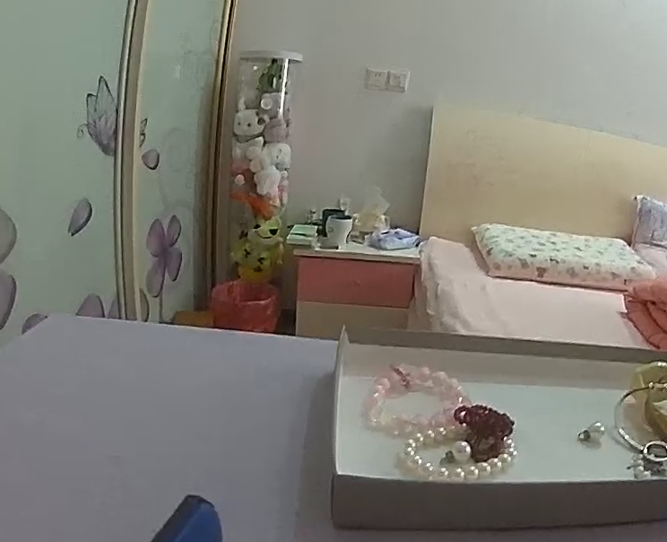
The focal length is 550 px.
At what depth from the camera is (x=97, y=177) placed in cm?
132.9

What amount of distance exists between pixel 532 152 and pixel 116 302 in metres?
1.672

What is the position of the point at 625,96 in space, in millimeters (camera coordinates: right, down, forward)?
(1228, -814, 2098)

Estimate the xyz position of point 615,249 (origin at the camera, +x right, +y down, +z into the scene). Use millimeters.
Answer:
(1097, -107, 1971)

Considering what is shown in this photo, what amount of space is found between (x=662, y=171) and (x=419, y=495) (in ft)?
7.803

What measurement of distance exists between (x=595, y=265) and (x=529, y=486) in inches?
69.14

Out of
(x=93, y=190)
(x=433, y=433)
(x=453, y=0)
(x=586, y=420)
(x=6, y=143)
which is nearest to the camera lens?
(x=433, y=433)

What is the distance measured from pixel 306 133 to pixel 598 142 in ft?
4.028

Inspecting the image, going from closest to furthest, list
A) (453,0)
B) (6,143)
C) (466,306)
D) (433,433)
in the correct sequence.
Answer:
(433,433), (6,143), (466,306), (453,0)

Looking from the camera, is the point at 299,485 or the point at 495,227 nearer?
the point at 299,485

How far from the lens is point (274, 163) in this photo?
2.112 meters

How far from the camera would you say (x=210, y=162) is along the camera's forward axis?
88.07 inches

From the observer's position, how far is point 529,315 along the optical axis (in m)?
1.501

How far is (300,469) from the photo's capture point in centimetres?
31.6

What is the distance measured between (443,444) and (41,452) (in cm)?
27.0

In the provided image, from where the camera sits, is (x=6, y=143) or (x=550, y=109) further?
(x=550, y=109)

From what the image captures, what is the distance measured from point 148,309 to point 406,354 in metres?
1.408

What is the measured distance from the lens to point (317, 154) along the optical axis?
7.478 ft

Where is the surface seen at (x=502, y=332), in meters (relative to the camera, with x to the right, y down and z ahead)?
(0.435, 0.156, 1.373)

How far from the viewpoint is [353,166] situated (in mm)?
2282

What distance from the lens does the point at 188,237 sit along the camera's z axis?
2.060m

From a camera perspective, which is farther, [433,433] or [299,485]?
[433,433]

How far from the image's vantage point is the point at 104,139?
133.8 cm
